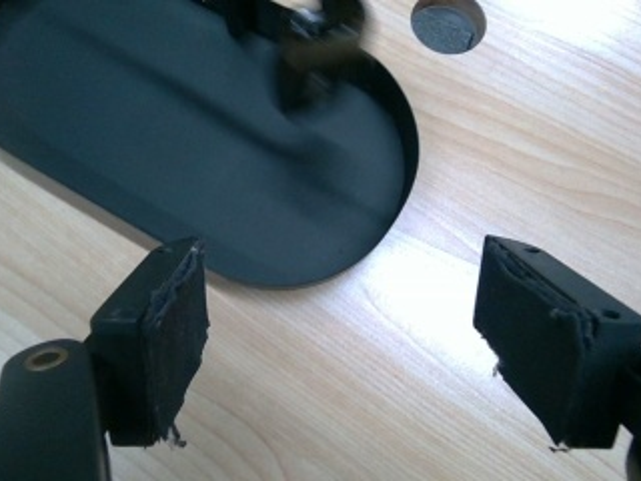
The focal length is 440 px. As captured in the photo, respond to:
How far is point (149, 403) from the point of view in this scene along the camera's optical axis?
6.8 cm

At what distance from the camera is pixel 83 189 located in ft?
0.849

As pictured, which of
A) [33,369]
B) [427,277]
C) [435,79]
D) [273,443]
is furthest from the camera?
[435,79]

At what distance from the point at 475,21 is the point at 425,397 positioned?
0.794ft

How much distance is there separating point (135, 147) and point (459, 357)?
22.9cm

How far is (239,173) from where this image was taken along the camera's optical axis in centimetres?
26.3

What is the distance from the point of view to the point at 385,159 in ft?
0.876

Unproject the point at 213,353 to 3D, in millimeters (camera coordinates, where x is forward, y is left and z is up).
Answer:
(242, 60, -64)

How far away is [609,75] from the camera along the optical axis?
11.19 inches

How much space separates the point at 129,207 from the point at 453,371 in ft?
0.692

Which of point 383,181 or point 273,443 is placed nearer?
point 273,443

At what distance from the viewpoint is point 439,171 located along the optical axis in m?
0.268

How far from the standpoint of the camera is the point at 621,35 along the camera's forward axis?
0.290 meters

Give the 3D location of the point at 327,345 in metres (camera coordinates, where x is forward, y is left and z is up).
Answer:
(0.245, -0.004, -0.059)

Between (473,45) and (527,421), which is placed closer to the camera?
(527,421)

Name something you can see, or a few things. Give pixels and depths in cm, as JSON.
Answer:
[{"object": "small round grey disc", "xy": [447, 23], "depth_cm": 29.1}]

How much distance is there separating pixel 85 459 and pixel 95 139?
26.2 centimetres

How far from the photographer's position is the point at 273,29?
10.93 inches
